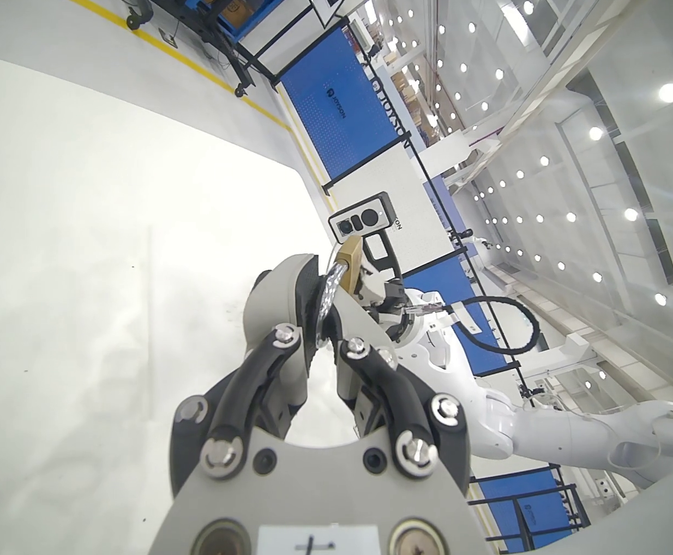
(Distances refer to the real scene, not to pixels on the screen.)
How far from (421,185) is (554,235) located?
14.232ft

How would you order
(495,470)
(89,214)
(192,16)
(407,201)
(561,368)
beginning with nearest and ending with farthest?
(89,214) → (192,16) → (407,201) → (495,470) → (561,368)

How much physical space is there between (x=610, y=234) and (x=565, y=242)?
100.6 cm

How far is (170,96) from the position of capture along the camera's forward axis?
141.4 cm

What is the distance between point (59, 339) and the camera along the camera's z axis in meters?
0.17

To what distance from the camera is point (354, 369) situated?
0.09 metres

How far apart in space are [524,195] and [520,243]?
3.973ft

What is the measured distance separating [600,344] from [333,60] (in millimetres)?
6539

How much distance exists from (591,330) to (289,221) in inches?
276.48

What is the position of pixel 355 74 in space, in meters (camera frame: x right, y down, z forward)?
(0.219, -2.283, 2.892)

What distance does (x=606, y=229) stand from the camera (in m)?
4.19

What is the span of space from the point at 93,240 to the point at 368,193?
3125mm

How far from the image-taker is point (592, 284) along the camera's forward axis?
5013mm

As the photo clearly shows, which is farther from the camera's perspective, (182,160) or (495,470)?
(495,470)

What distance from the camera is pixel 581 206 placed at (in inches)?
175.67

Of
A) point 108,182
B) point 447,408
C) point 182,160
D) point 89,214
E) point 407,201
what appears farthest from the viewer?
point 407,201

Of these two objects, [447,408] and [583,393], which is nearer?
[447,408]

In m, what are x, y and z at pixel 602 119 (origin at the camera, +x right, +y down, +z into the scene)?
(3.768, -2.242, 3.443)

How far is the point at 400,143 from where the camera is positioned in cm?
290.5

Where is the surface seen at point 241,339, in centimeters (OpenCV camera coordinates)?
(-12.1, 7.9, 32.6)

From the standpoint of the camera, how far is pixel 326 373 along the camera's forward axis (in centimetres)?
47.5

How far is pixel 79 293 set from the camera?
0.20 m

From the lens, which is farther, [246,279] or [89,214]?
[246,279]
